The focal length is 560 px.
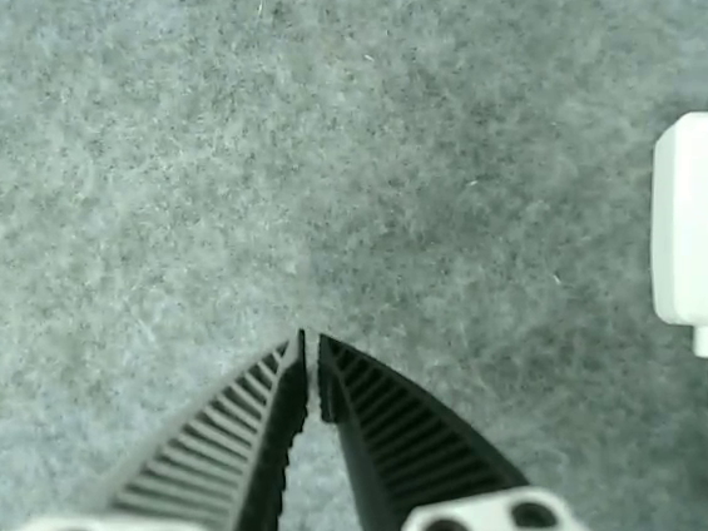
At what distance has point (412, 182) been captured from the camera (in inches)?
6.24

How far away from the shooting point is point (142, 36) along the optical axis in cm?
17.8

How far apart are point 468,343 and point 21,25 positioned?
0.17 metres

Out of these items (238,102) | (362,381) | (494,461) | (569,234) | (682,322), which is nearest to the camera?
(494,461)

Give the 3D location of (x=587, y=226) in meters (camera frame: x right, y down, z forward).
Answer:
(0.062, -0.011, 0.149)

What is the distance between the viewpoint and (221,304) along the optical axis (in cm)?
16.7

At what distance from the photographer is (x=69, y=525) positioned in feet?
0.24

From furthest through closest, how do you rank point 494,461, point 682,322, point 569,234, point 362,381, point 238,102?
point 238,102 > point 569,234 > point 682,322 > point 362,381 > point 494,461

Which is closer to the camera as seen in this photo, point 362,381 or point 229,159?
point 362,381

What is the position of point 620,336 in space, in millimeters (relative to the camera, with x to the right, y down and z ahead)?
(70, 18, 146)

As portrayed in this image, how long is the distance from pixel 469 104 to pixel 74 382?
5.61 inches

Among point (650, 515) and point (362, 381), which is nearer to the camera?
point (362, 381)

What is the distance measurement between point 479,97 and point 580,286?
59mm

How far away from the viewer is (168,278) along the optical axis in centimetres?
17.1

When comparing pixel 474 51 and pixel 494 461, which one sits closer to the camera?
pixel 494 461

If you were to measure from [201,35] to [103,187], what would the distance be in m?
0.06

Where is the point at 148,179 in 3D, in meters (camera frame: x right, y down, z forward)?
(-0.063, -0.026, 0.175)

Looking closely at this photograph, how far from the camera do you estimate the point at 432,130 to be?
0.519 ft

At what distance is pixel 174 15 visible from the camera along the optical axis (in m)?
0.18

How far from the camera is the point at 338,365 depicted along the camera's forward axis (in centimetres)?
11.3

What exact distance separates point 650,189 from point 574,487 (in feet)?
0.26

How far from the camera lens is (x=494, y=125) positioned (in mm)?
155

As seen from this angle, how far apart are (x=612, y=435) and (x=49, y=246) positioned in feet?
0.56
